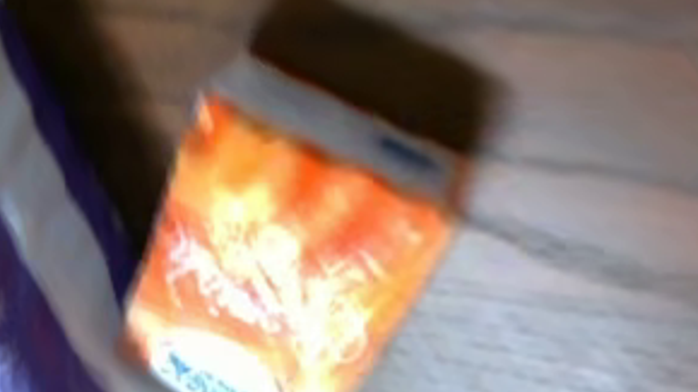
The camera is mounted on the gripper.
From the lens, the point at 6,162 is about 15.4 cm away.
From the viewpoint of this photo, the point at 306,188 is 13.5 cm away.
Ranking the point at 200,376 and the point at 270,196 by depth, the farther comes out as the point at 200,376.
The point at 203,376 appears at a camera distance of 15.9 cm.
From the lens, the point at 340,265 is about 13.6 cm away.
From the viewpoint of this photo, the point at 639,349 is 15.9 cm away.
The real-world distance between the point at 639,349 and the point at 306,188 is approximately 7.3 cm.
